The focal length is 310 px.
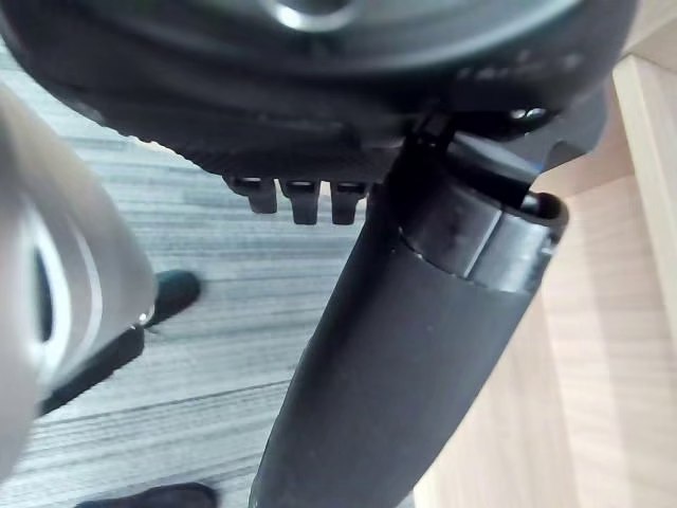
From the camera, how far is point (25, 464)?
409mm

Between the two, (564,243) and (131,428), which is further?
(564,243)

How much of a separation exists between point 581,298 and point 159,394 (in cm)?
78.3

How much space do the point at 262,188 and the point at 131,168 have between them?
519 mm

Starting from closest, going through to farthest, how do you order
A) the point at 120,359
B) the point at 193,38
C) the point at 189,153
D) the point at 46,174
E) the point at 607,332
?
the point at 193,38 < the point at 189,153 < the point at 46,174 < the point at 120,359 < the point at 607,332

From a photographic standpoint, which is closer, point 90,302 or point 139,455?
point 90,302

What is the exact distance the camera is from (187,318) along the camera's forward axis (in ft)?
1.67

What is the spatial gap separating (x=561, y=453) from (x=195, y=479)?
0.71 m

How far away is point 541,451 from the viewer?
651 mm

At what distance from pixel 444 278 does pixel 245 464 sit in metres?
0.58

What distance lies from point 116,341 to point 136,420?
0.38m

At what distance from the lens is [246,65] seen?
0.04m

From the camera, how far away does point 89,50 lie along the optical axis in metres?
0.04

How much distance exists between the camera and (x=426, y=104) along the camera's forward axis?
47mm

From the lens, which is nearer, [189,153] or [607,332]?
[189,153]

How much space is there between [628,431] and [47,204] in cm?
83.2

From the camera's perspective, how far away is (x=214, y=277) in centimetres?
53.5

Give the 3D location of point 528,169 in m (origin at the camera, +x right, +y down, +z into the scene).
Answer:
(0.028, -0.016, 0.049)

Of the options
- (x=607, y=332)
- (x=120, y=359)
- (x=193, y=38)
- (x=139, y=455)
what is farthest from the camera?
(x=607, y=332)

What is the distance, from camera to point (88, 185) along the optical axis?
0.523 ft

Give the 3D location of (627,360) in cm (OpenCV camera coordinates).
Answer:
(50.1, 16.0, 56.8)

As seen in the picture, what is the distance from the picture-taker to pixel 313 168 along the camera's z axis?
3.19 inches

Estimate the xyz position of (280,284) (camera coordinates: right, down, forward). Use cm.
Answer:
(-12.8, 2.3, 57.6)
